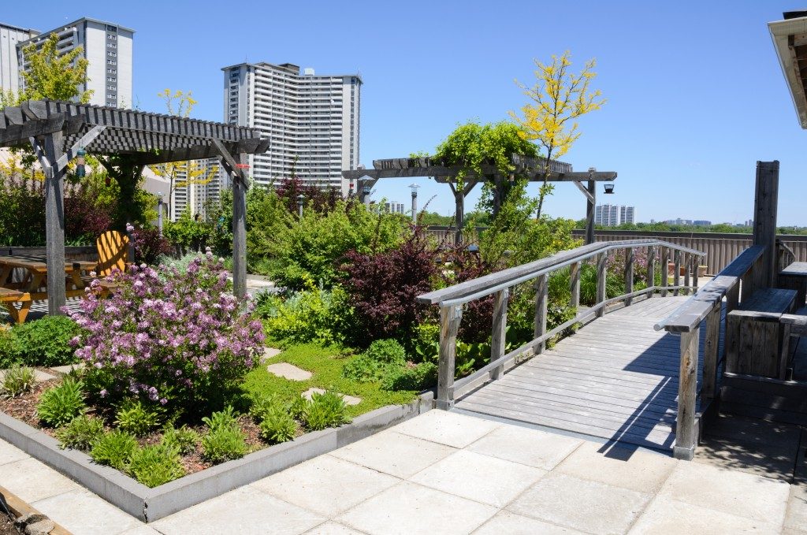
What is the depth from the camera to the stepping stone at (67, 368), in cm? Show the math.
Edges: (50, 370), (82, 365)
Actual span across the line of sight ≈ 31.2 cm
Span in pixels = √((82 − 50)² + (370 − 365)²) = 32 px
Focal length ≈ 640 px
Distance from the camera = focal length × actual span / span in pixels = 640 × 31.2 / 32 = 624.0 cm
